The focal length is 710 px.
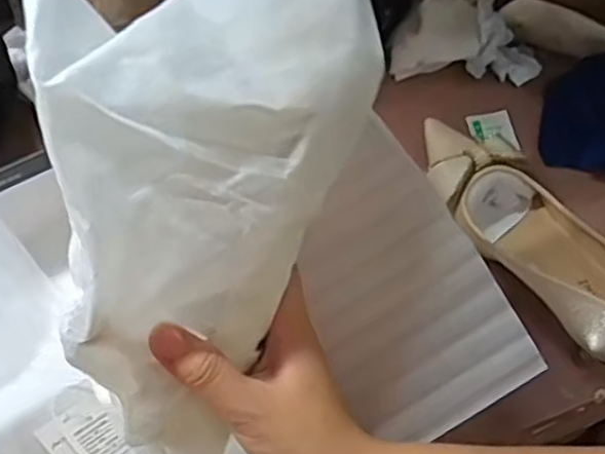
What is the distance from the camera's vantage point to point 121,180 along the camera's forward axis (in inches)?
10.62

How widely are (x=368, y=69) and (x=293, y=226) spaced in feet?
0.26

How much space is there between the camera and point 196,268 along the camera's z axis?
29.2 centimetres

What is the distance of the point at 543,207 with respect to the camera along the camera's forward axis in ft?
1.80

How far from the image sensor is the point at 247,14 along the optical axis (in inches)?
12.64

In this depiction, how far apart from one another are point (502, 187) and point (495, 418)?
173 millimetres

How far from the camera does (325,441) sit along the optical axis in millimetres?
310

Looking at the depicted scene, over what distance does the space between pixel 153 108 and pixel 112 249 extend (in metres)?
0.06

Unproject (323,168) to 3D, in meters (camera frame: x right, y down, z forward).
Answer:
(0.009, -0.024, 0.315)

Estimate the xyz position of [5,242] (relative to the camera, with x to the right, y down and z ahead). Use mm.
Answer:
(-170, 11, 416)

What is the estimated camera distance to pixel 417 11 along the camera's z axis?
60.1 cm

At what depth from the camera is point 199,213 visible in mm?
283

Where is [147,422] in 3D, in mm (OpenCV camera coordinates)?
(-70, 89, 316)

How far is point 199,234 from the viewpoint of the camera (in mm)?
285

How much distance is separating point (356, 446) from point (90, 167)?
167 millimetres

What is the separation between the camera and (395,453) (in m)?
0.32
